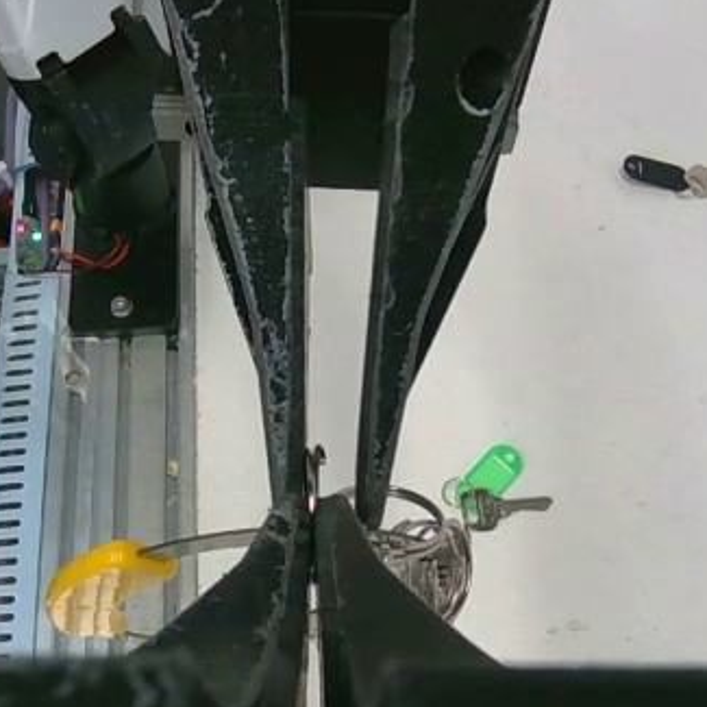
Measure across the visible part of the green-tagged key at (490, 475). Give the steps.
Physical size ≈ 5.1 cm
Opposite edges: (454, 506), (519, 452)
Size in the image = √((519 − 454)² + (506 − 452)²) = 85 px
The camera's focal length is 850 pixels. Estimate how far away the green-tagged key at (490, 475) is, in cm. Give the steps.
Distance = focal length × physical size / size in the image = 850 × 5.1 / 85 = 51.0 cm
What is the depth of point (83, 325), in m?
0.533
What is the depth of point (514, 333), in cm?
53.0
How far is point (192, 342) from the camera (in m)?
0.533
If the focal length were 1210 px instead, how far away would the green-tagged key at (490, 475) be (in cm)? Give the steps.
Distance = focal length × physical size / size in the image = 1210 × 5.1 / 85 = 72.6 cm
